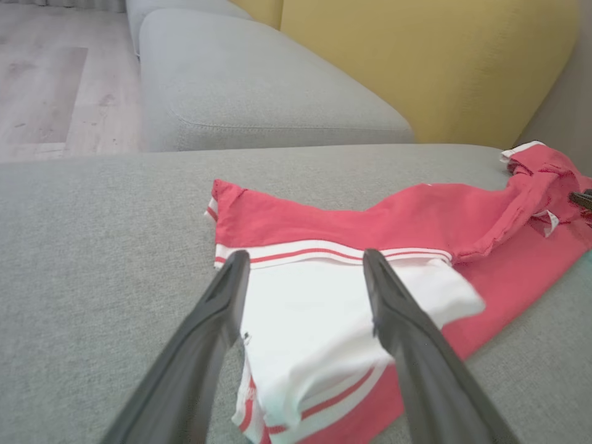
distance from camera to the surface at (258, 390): 0.137 meters.
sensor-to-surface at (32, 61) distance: 1.467 meters.
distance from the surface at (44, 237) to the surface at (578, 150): 1.044 meters.
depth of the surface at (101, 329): 0.164 meters.
